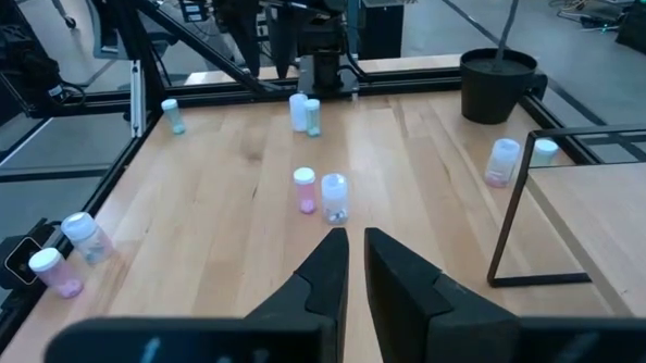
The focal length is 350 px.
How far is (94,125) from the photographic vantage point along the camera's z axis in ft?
8.442

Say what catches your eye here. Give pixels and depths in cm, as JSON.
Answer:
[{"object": "pink bottle", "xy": [303, 189], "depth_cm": 45.1}]

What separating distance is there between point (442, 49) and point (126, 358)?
364.1 centimetres

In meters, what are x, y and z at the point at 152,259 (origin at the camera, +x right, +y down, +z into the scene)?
(-0.214, 0.097, 0.436)

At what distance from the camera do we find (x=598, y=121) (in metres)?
2.174

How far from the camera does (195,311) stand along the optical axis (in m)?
0.375

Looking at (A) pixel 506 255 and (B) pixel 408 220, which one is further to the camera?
(B) pixel 408 220

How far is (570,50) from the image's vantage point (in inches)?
121.53

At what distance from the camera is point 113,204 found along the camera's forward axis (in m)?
0.524

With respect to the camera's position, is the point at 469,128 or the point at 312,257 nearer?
the point at 312,257

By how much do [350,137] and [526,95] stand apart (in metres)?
0.358

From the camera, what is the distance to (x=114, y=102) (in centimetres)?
75.6

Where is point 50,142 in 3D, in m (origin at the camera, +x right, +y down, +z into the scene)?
(-1.898, -0.269, 2.409)

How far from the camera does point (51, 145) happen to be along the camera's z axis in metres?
2.381

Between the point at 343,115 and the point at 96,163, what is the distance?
2.071 meters

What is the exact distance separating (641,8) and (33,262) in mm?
4267

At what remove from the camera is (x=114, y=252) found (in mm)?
449

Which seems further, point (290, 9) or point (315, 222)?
point (315, 222)
